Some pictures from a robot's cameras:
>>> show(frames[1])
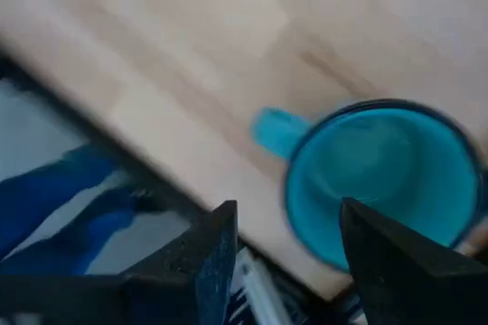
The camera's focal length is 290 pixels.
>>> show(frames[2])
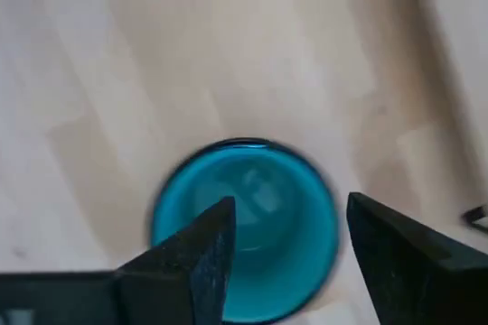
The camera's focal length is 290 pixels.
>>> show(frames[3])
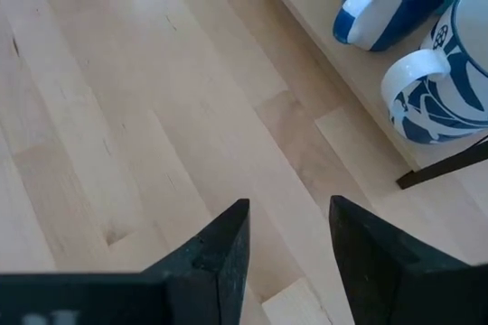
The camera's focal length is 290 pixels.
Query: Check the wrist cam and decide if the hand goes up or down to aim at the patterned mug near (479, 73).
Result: Up.
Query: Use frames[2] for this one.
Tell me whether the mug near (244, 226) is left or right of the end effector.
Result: Left.
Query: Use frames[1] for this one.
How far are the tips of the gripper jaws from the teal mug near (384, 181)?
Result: 17.1 centimetres.
